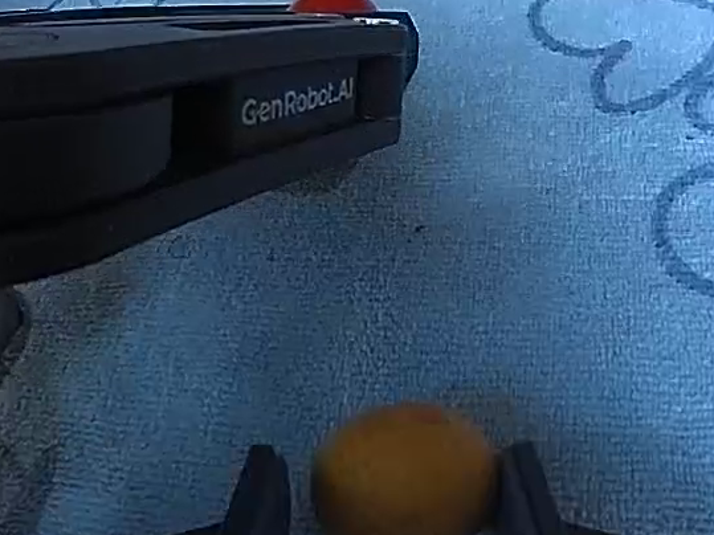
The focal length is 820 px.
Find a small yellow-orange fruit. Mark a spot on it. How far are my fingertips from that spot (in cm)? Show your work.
Where the fingertips would meet: at (397, 483), depth: about 12.9 cm
Small yellow-orange fruit: at (402, 482), depth: about 11.3 cm
Forward = object depth - fingertip depth = 11.3 - 12.9 = -1.6 cm
Right of the fingertips: about 0.0 cm
Down from the fingertips: about -0.5 cm
Distance = sqrt(forward^2 + right^2 + down^2) = sqrt((-1.6)^2 + 0.0^2 + (-0.5)^2) = 1.7 cm
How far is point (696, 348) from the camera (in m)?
0.135
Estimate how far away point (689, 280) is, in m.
0.144
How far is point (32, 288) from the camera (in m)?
0.181
